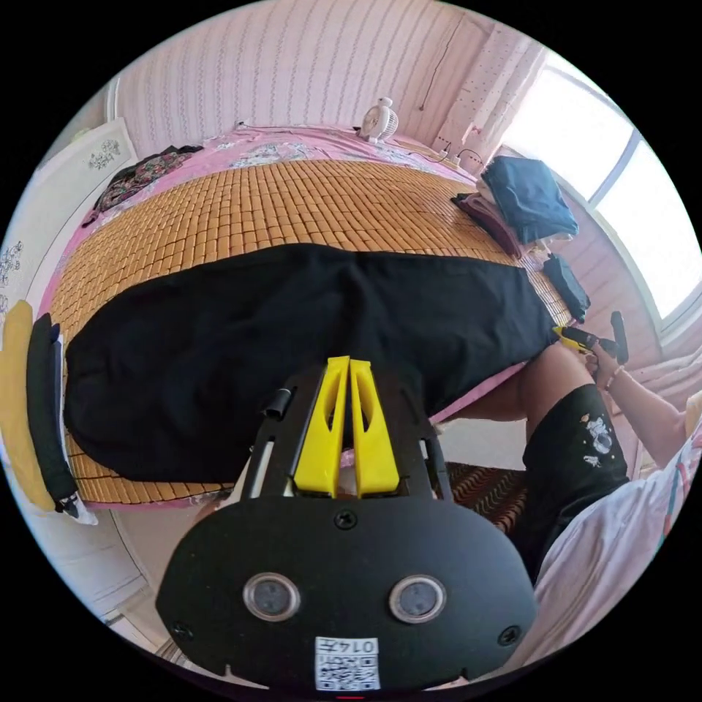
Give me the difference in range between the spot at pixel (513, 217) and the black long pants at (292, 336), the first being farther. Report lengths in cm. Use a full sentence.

The spot at pixel (513, 217) is farther from the camera than the black long pants at (292, 336) by 15.1 cm.

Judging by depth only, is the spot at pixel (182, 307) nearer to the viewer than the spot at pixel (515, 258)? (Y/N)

Y

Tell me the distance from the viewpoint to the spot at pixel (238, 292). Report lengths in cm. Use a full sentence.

Measured from the camera, the spot at pixel (238, 292) is 21.0 cm away.

